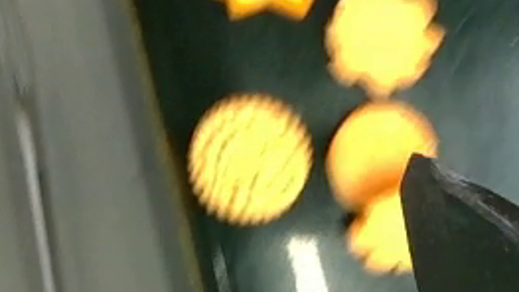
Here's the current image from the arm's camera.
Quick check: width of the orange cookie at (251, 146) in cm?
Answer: 4.9 cm
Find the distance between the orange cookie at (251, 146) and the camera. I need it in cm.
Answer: 30.9 cm
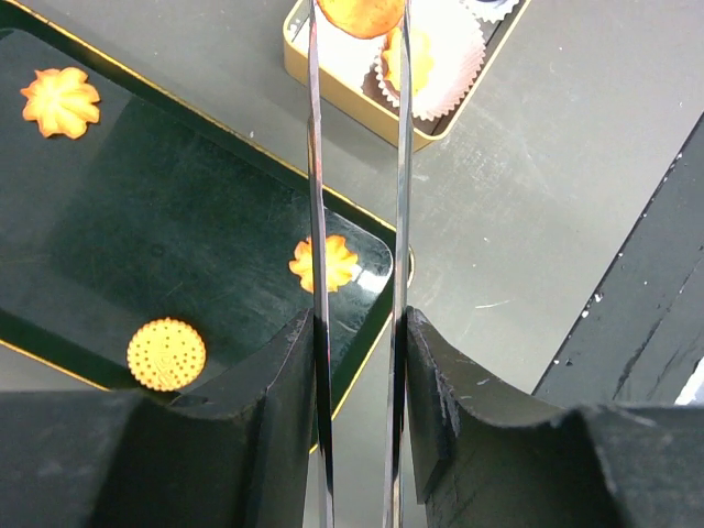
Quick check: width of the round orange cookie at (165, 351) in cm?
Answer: 4.8 cm
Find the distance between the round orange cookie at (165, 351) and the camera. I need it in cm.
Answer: 27.8 cm
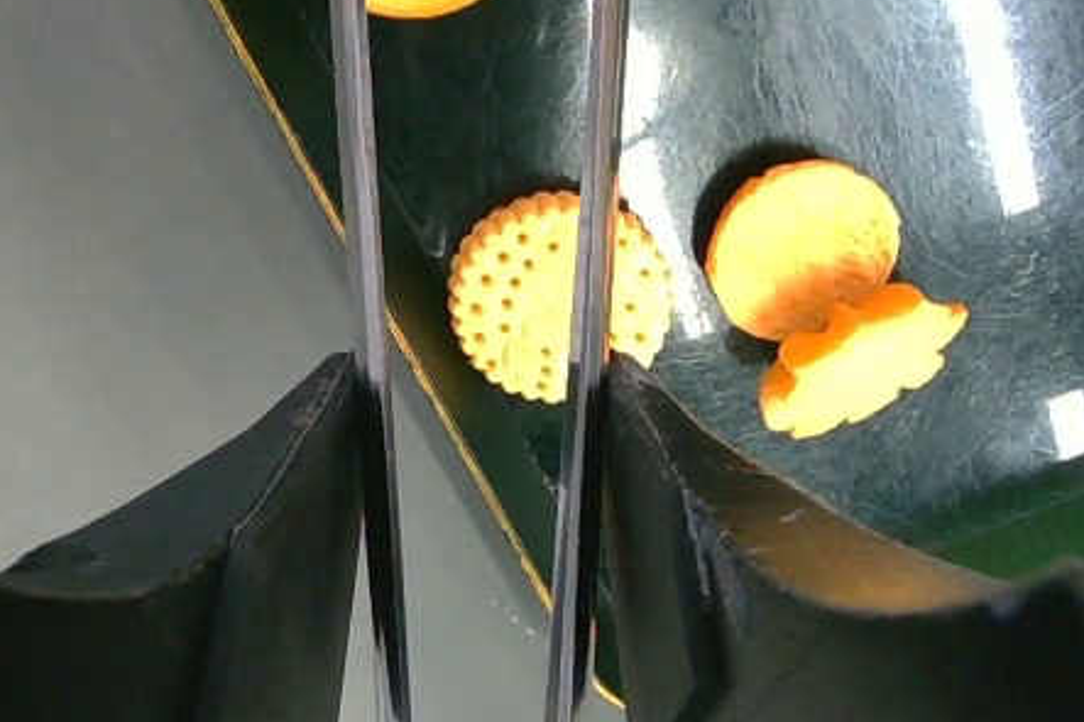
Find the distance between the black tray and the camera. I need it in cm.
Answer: 19.5 cm
